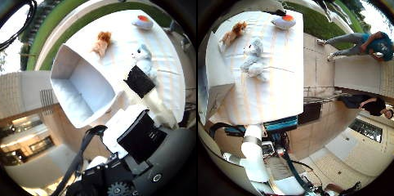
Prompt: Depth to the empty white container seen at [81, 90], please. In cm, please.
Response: 38.7 centimeters

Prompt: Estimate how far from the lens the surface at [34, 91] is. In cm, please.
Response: 83.5 centimeters

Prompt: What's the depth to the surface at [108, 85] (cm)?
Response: 29.2 centimeters

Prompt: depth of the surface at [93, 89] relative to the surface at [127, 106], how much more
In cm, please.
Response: 6.5 centimeters

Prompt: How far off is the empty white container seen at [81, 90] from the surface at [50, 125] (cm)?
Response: 479.0 centimeters

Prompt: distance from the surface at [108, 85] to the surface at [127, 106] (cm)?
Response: 13.4 centimeters

